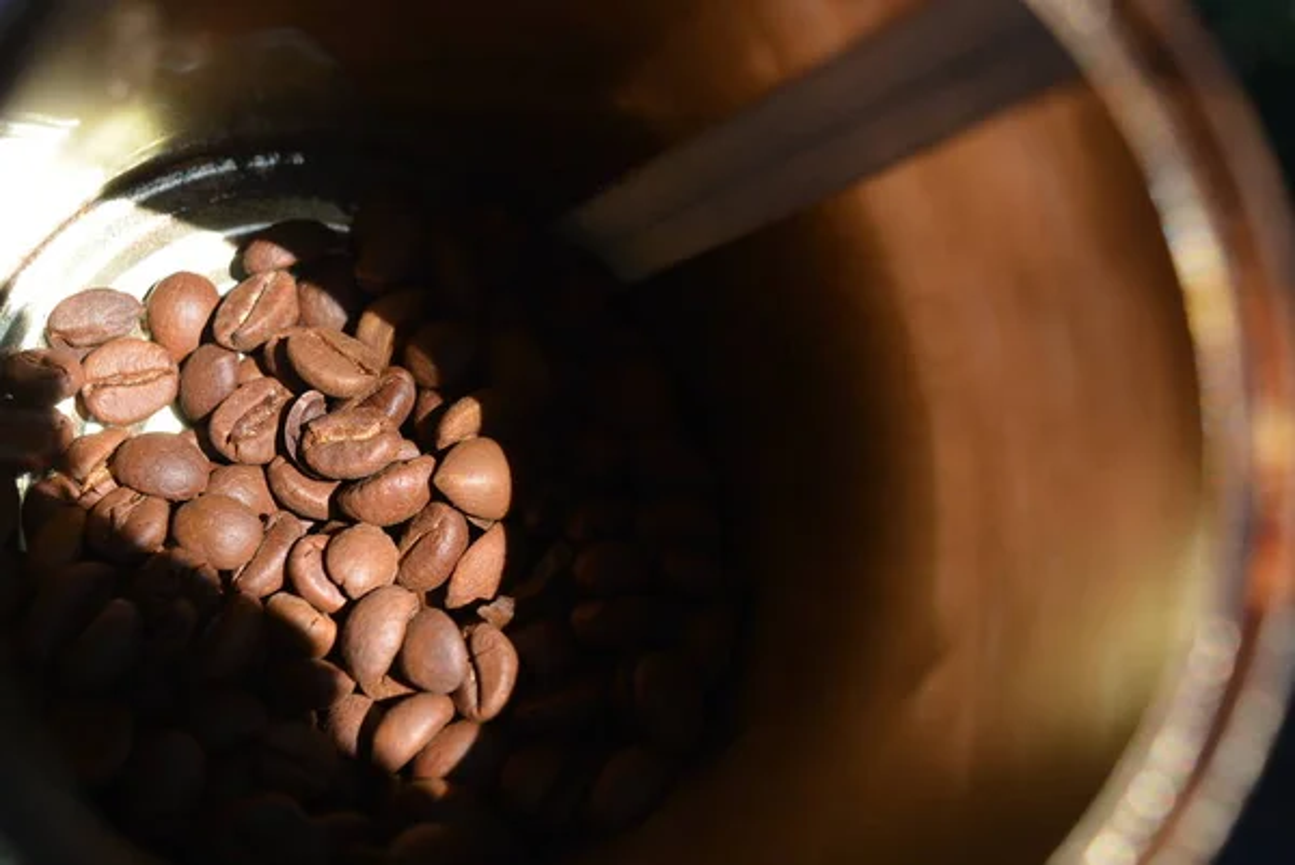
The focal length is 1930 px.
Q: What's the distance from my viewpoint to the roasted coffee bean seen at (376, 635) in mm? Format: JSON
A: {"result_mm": 197}
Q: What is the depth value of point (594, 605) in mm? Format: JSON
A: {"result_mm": 200}
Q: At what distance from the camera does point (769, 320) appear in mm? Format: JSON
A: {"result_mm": 201}
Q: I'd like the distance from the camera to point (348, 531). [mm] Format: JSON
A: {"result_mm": 202}
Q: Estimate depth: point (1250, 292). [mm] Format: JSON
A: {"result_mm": 136}
